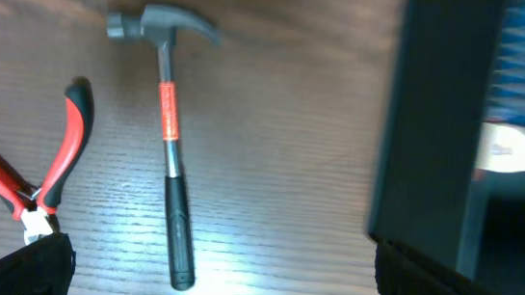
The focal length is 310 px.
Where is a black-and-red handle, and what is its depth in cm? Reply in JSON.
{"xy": [80, 98], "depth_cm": 18.7}
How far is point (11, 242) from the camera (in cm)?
20.3
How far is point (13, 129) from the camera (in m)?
0.19
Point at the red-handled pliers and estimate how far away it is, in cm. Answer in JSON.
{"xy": [33, 202], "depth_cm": 19.6}
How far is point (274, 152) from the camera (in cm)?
22.0
